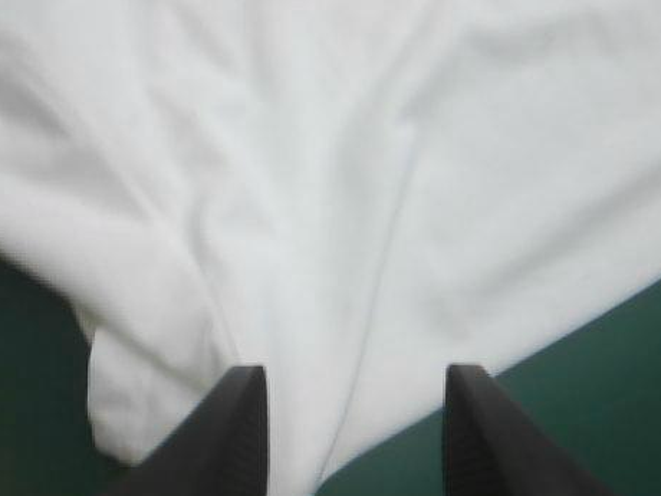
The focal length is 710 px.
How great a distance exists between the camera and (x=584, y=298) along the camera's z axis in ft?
1.092

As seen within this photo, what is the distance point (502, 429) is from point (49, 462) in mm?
249

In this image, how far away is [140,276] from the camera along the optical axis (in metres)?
0.283

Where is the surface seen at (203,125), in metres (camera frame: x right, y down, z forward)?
(-0.054, -0.052, 0.301)

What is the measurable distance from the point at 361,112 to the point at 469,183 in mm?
60

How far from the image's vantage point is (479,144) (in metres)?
0.329

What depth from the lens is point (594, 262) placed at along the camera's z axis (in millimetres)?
335

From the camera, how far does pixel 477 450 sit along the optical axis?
9.4 cm

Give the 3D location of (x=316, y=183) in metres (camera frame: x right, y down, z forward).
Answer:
(-0.006, -0.028, 0.308)

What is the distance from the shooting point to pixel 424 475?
318 millimetres

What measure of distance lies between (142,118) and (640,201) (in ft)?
0.768

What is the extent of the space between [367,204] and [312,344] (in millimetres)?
65

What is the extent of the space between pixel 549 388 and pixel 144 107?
219 mm

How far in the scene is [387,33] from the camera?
0.322m

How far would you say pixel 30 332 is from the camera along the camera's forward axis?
295mm

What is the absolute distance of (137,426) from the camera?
0.291 metres

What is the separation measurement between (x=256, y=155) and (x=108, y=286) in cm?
8.1

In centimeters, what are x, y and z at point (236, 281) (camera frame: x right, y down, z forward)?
(-3.8, 1.3, 29.1)
